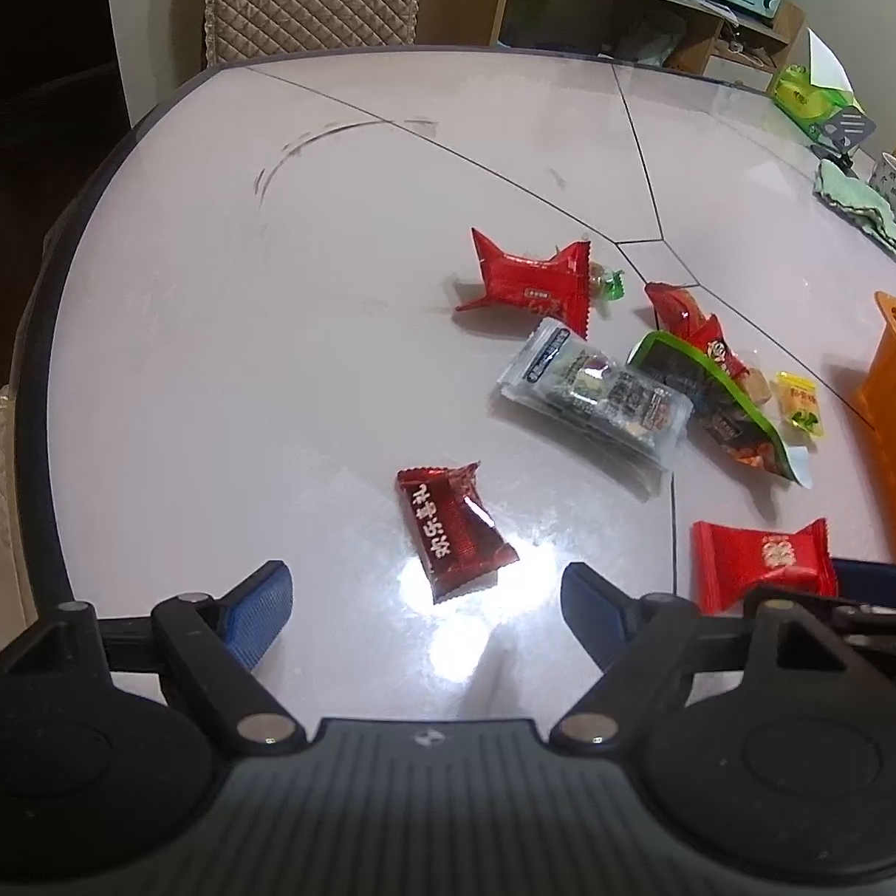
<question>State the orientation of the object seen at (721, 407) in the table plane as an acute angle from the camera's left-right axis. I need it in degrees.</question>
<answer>39</answer>
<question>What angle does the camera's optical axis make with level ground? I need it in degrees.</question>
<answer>59</answer>
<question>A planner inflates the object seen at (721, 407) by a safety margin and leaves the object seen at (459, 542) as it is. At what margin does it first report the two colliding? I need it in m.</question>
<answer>0.094</answer>
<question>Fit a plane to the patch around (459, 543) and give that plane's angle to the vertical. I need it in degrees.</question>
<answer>74</answer>
